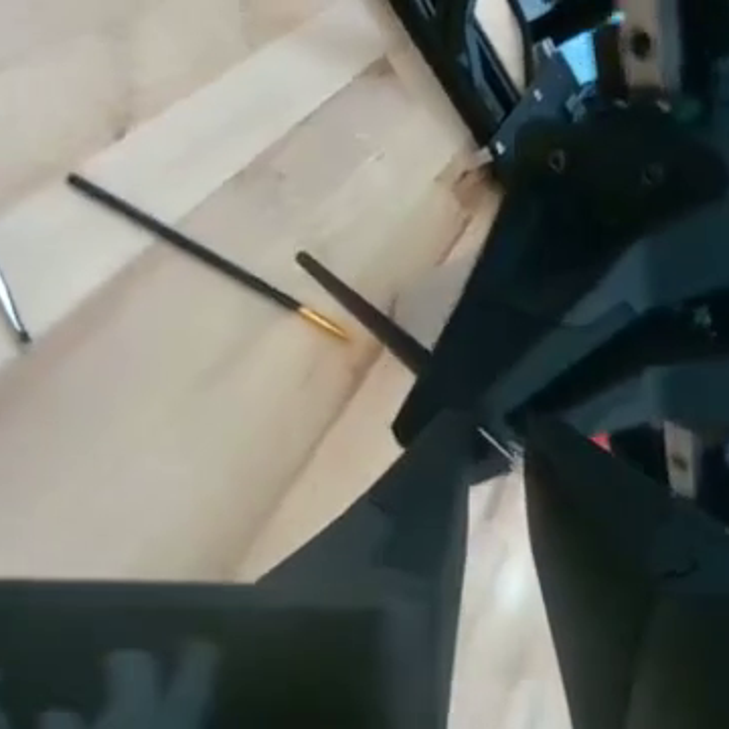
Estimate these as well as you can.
(1) Looking at the image, does the dark-handled paintbrush at (82, 185) sit to the right of the end effector?
Options: Yes | No
Solution: No
(2) With 500 mm more along my pointing direction, would I still be short of the dark-handled paintbrush at (82, 185)?
Options: No | Yes
Solution: No
